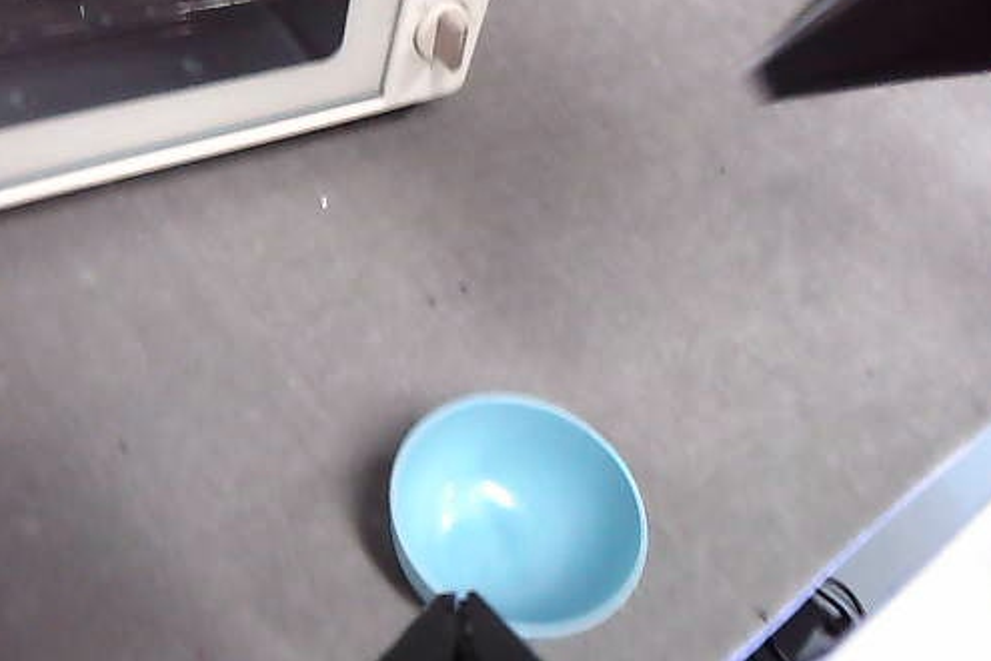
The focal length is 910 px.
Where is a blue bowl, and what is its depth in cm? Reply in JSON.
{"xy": [515, 507], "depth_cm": 45.7}
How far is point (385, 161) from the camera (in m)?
0.57
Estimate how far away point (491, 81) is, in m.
0.64
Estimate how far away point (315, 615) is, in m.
0.41
